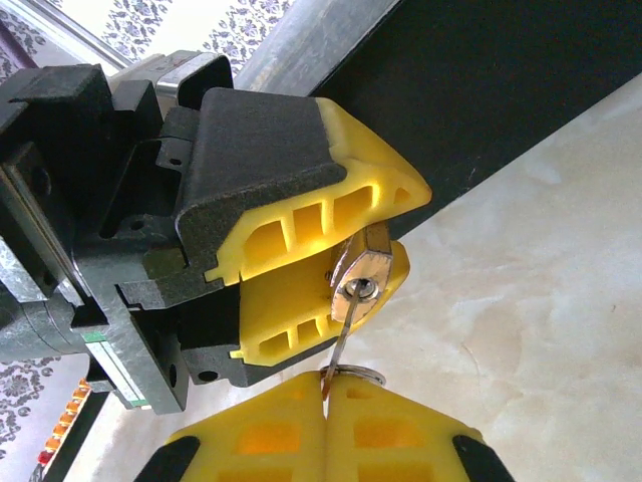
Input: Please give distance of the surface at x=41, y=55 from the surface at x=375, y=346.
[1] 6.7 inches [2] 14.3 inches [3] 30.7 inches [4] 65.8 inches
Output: [3]
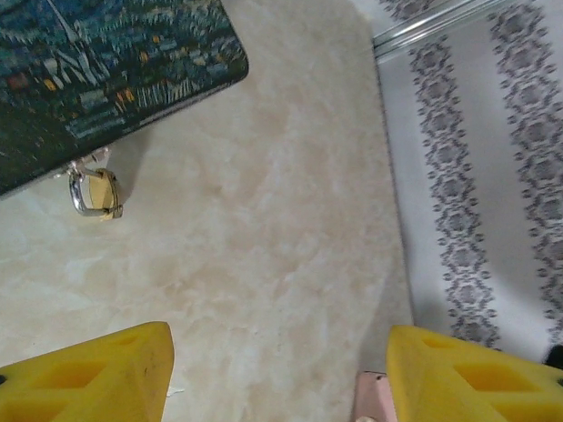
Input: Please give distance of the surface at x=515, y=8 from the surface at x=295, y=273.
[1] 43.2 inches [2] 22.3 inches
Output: [2]
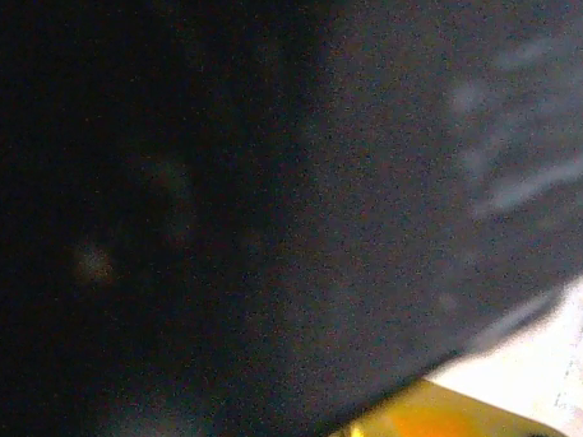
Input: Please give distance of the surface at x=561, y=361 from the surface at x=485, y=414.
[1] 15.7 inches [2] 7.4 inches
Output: [2]
